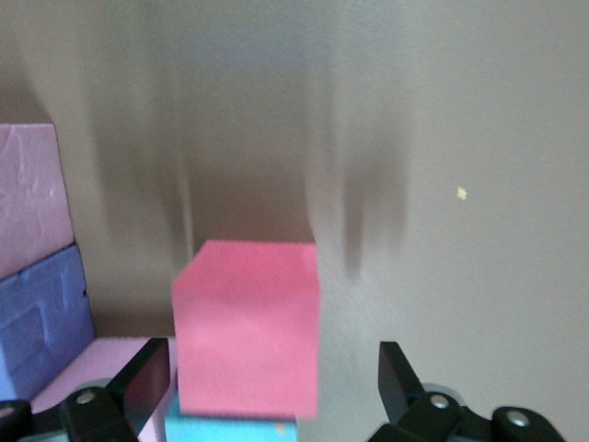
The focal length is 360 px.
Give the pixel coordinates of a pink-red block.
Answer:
[247, 327]

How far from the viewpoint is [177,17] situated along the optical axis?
0.164 m

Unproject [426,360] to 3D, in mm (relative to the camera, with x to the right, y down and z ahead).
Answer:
(76, 80, 209)

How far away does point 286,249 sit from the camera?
7.22 inches

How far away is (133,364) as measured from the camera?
0.126m

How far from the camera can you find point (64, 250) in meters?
0.185

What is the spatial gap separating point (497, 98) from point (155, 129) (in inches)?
6.60

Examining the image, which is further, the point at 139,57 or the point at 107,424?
the point at 139,57

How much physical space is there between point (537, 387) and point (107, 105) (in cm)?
28.8

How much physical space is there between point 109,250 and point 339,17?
167 mm

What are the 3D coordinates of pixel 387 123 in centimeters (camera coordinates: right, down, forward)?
(4.4, -5.0, 17.5)

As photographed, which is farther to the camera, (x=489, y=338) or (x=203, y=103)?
(x=489, y=338)

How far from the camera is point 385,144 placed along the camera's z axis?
17.7 centimetres

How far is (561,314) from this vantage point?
20.0 cm

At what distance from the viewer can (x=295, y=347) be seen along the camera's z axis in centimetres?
13.4

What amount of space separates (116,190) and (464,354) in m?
0.216

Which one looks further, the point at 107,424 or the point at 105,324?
the point at 105,324

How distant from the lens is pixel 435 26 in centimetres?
16.3
